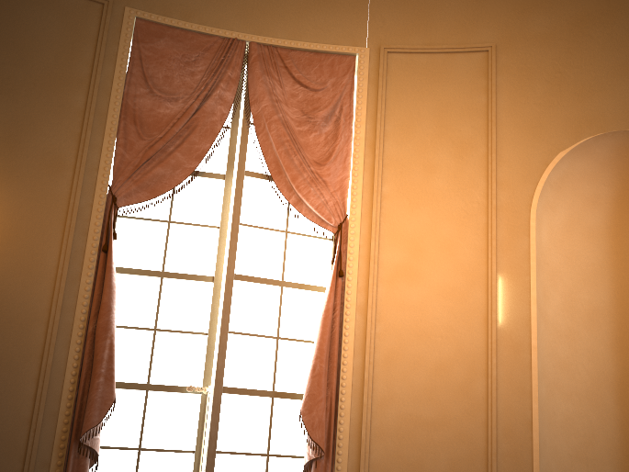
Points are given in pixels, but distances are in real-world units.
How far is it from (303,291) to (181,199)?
34.6 inches

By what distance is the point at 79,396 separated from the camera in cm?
405

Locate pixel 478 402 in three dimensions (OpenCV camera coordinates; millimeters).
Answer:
(856, 871, 4184)

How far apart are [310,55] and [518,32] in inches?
49.6

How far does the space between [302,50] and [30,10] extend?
1.50 m

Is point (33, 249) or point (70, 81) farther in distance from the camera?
point (70, 81)

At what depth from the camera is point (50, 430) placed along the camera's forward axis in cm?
403

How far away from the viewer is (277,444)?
440 cm

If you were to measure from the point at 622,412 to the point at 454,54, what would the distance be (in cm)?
230

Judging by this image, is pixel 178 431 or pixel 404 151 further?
pixel 404 151

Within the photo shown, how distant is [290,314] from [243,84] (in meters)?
1.38

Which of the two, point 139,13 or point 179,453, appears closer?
point 179,453

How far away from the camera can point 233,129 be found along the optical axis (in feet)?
16.2

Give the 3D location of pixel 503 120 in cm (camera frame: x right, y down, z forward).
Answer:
(110, -67, 465)

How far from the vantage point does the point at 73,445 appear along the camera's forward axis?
397 cm

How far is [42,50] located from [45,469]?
216 centimetres

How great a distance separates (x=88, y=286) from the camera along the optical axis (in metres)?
4.28

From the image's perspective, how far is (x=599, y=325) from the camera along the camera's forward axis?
448 cm

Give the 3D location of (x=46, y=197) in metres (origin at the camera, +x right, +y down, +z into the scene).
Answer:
(-1.36, -0.19, 4.32)

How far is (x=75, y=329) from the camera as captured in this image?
4199mm

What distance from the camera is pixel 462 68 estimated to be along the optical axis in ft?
15.8
